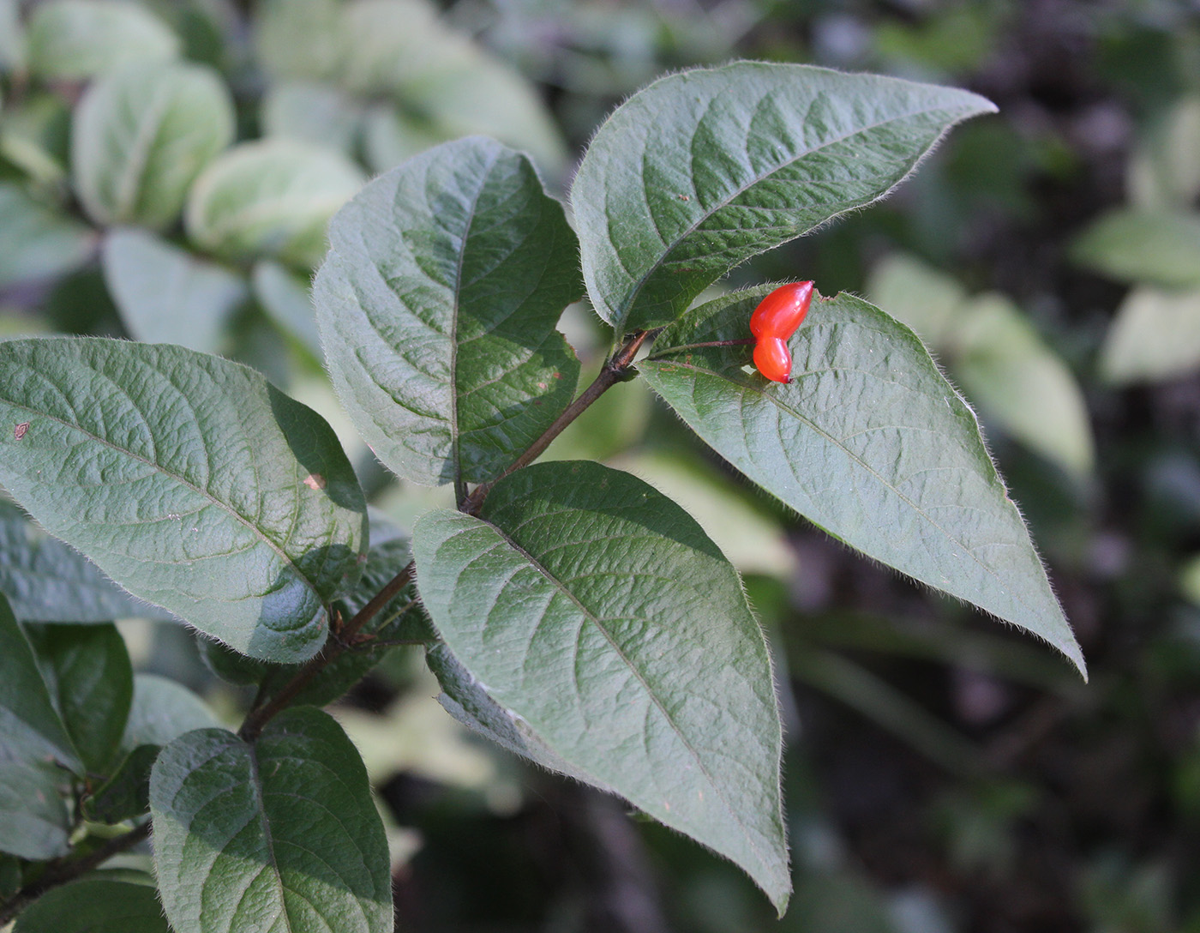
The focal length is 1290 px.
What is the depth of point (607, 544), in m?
0.163
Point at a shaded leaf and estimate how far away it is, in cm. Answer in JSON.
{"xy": [618, 648], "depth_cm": 15.4}
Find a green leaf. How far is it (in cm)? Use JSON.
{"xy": [861, 448], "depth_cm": 16.3}
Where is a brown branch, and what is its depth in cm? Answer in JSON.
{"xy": [569, 414], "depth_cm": 17.8}
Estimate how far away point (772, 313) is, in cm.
16.6
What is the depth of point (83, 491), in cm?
16.6
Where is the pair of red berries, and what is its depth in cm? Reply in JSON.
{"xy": [779, 328], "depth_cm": 16.6}
